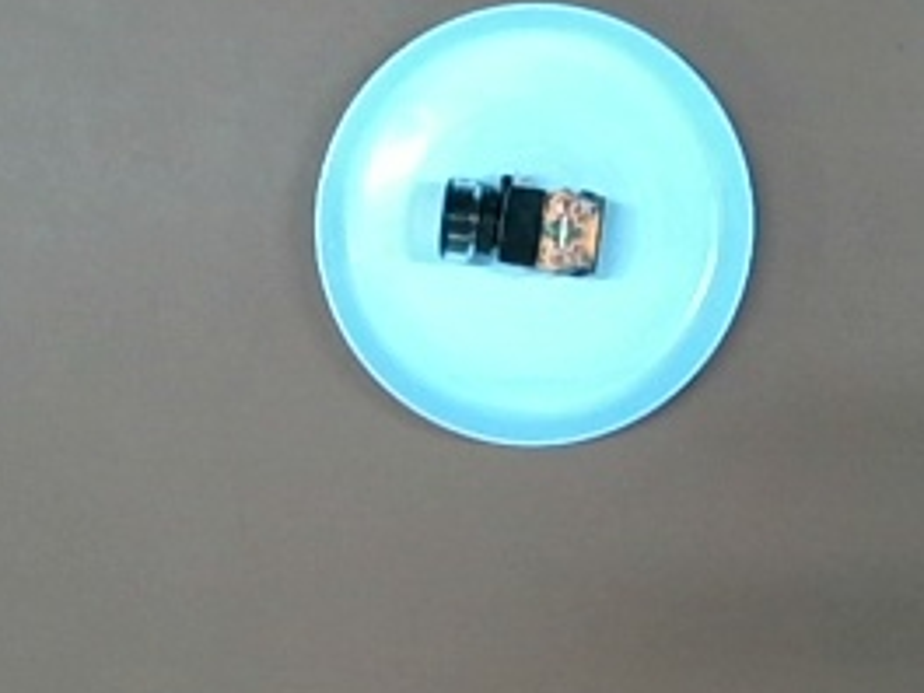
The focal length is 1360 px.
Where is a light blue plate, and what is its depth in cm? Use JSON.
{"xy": [547, 96], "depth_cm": 57.3}
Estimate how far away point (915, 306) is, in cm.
59.0
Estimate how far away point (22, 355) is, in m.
0.607
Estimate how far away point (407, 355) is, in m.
0.593
